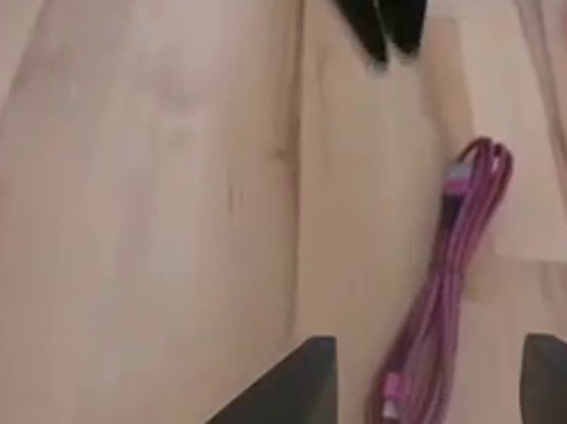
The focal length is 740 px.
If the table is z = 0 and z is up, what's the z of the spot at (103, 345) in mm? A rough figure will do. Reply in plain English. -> It's 0mm up.
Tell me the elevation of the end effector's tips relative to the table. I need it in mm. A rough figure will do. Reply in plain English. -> I'd estimate 175mm.
